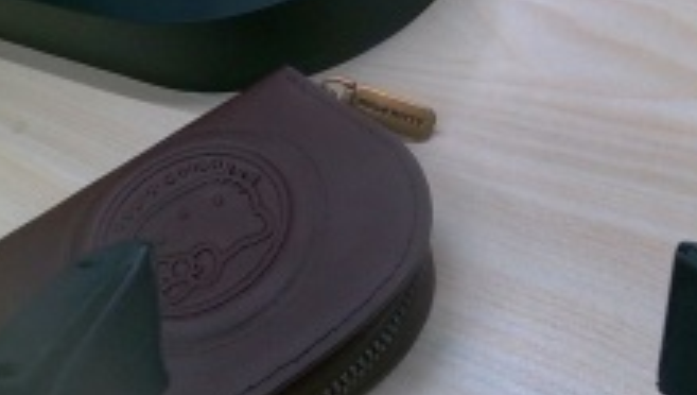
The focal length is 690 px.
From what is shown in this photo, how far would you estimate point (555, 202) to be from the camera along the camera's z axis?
0.577 feet

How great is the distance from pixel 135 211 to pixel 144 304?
0.083 m

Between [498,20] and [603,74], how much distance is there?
4.0 cm

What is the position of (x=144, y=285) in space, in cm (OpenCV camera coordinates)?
(-2.7, 1.2, 9.1)

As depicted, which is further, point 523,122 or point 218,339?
point 523,122

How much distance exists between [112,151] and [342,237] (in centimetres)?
10.8

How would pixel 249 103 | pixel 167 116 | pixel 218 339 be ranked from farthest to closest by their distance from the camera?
1. pixel 167 116
2. pixel 249 103
3. pixel 218 339

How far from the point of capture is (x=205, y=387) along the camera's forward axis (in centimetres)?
13.6

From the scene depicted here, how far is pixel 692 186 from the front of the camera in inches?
6.67

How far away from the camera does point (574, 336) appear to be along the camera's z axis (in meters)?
0.154

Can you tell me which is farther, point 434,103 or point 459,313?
point 434,103

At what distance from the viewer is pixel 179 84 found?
0.763ft

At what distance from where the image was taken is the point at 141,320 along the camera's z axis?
89mm

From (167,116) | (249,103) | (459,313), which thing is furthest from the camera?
(167,116)

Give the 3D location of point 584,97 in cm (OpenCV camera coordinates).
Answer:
(6.6, -2.8, 19.4)

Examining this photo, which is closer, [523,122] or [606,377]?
[606,377]

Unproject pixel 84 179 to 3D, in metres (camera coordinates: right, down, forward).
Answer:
(-0.084, -0.005, 0.221)

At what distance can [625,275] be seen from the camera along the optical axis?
6.28 inches

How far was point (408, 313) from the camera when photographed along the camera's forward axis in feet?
0.502

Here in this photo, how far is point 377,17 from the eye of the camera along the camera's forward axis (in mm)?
220

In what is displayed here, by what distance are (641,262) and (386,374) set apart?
6.5cm

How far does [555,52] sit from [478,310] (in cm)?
8.8
